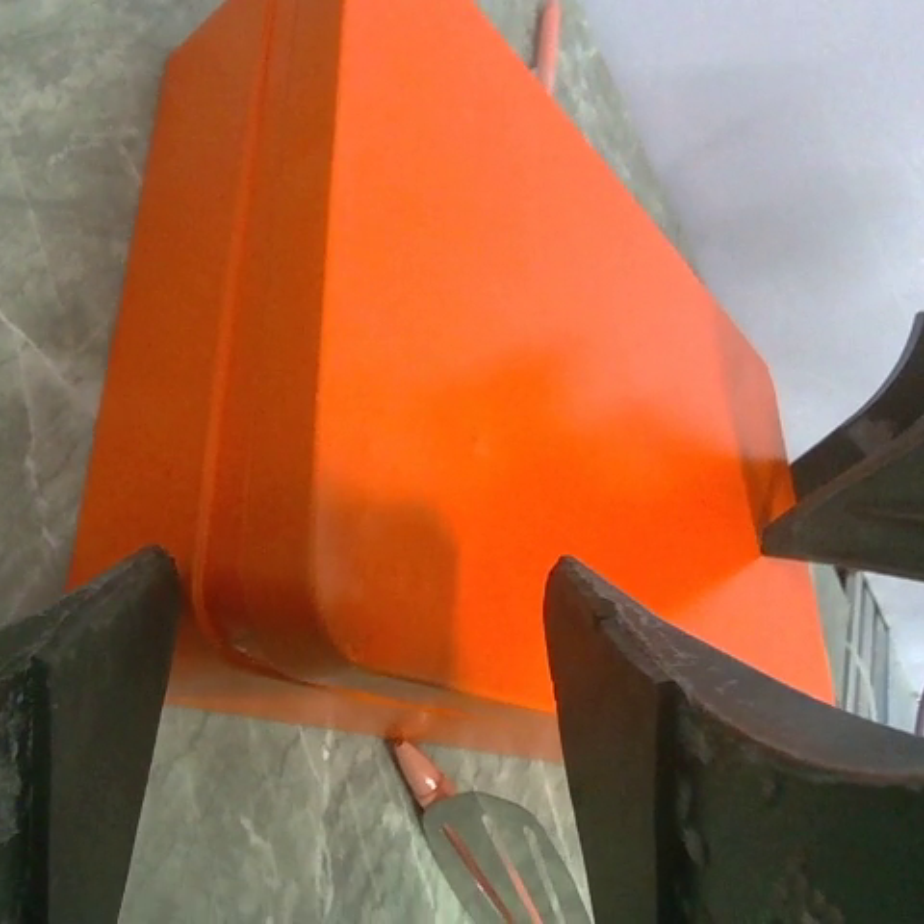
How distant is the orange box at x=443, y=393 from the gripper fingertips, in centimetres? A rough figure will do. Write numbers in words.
five centimetres
